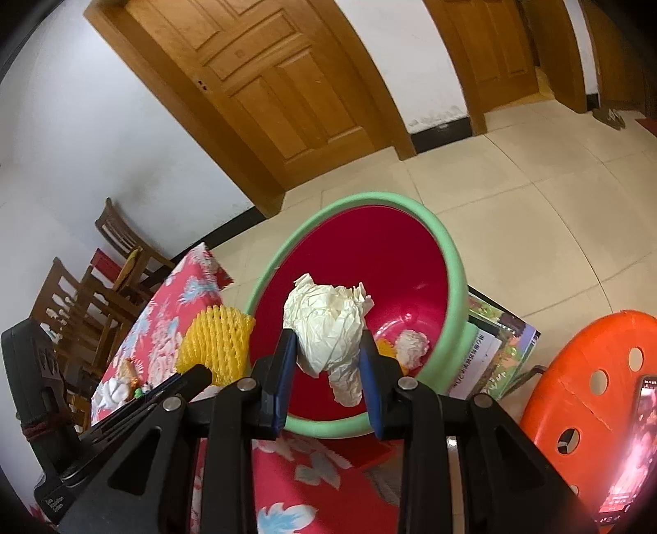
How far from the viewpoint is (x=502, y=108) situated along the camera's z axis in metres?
1.04

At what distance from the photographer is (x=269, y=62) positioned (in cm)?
95.7

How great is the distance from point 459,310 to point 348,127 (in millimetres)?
1404

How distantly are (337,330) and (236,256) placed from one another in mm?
1523

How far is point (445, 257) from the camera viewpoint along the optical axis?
0.589 ft

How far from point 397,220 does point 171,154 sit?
1481mm

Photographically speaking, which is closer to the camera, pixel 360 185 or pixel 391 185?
pixel 391 185

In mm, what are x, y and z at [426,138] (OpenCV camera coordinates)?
(508, -683, 1090)

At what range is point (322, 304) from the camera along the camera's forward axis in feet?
0.40

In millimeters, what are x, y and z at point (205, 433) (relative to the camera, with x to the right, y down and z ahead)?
(-39, 52, 62)

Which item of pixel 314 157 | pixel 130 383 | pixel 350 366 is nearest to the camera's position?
pixel 350 366

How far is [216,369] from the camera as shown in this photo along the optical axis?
0.17m

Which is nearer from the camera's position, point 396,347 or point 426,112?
point 396,347

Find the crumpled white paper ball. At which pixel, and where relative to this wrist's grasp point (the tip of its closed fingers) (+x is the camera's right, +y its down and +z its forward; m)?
[329, 325], offset (0.000, -0.012, -0.015)

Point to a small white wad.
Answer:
(411, 345)

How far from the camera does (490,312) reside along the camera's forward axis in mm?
362

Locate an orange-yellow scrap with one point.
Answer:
(384, 347)

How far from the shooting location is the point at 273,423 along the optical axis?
6.5 cm

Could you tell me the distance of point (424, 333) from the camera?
0.39 meters

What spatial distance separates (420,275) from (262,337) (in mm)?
229
